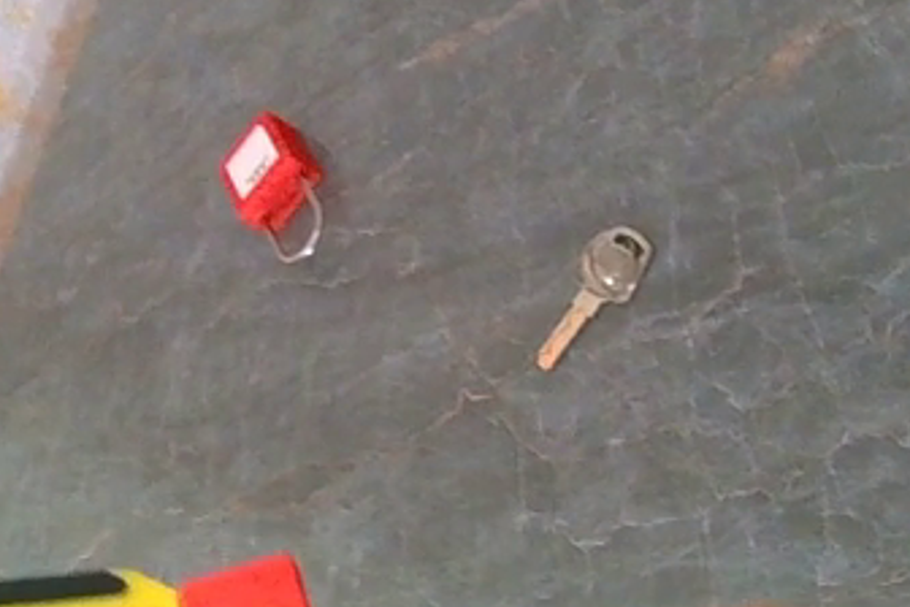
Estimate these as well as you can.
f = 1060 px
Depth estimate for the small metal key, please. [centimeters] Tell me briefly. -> The small metal key appears at a camera distance of 34.1 cm.
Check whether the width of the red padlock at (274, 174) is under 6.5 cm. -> Yes
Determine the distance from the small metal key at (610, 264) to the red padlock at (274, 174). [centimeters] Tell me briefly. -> The small metal key at (610, 264) and the red padlock at (274, 174) are 18.2 cm apart.
